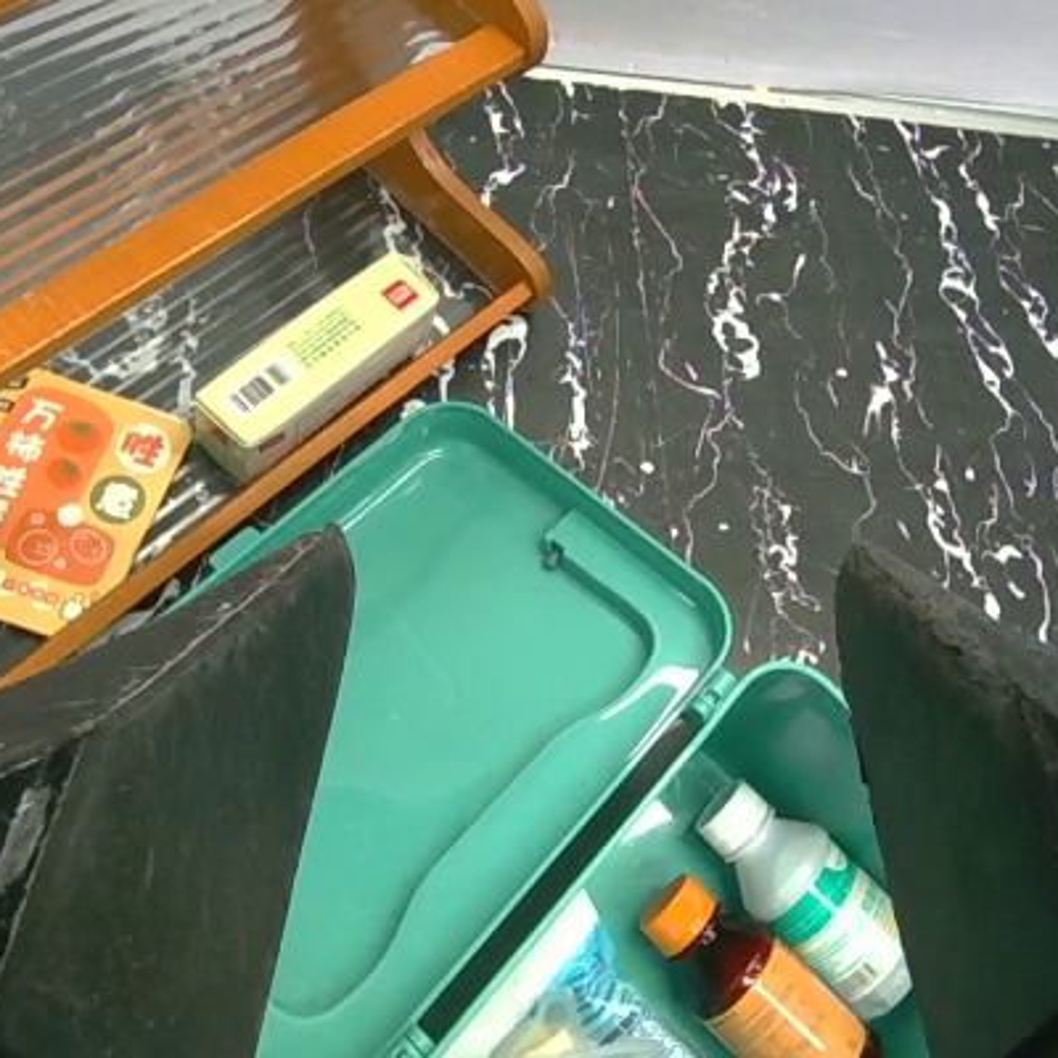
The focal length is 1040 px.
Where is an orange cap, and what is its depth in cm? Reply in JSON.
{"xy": [681, 911], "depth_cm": 40.2}
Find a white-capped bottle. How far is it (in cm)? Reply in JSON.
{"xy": [805, 887], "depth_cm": 41.0}
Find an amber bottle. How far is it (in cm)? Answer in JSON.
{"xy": [763, 1003], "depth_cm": 38.7}
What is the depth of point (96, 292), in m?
0.327
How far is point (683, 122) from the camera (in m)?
0.639
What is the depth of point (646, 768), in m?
0.351
